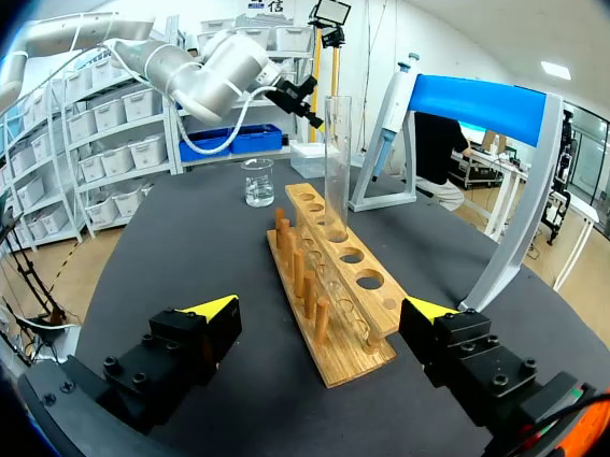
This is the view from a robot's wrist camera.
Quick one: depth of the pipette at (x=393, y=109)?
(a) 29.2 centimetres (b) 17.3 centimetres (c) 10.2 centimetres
(a) 29.2 centimetres
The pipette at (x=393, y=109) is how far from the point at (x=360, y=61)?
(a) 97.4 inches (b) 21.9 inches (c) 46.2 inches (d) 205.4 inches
(a) 97.4 inches
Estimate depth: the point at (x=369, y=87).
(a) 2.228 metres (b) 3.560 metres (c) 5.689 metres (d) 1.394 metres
(a) 2.228 metres
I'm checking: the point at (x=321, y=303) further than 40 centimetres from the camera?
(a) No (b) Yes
(a) No
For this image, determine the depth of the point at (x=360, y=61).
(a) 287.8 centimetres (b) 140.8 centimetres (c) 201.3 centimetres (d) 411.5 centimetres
(c) 201.3 centimetres
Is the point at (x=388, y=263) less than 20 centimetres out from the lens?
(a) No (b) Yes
(a) No
